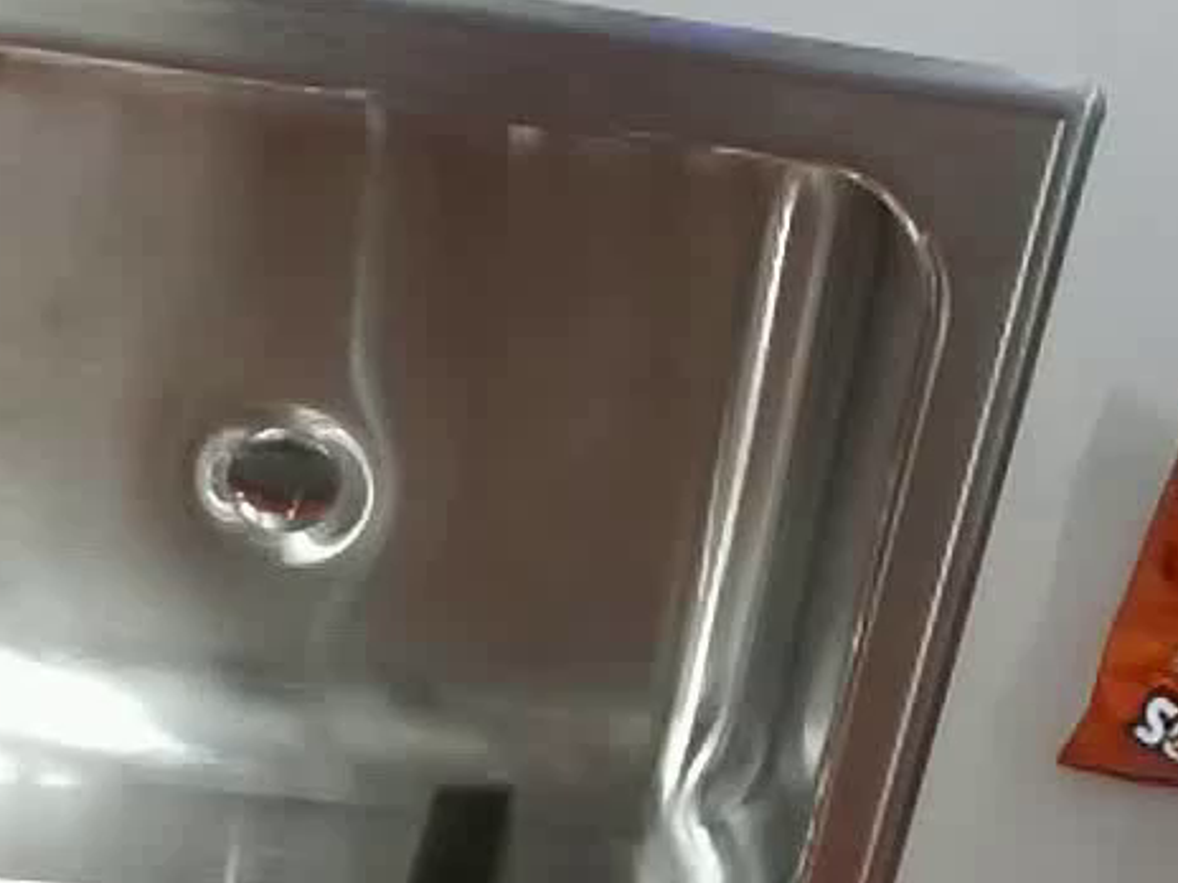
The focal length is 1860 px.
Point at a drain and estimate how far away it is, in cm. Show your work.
Position in the image: (283, 463)
Edges: (209, 434), (366, 523)
Apparent size = sqrt((366 - 209)**2 + (523 - 434)**2) = 180 px
True size ~ 6.6 cm
Distance from the camera = focal length * true size / apparent size = 1860 * 6.6 / 180 = 68.2 cm
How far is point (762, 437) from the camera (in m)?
0.69
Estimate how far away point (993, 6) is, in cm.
54.2
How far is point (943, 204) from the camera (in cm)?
55.1
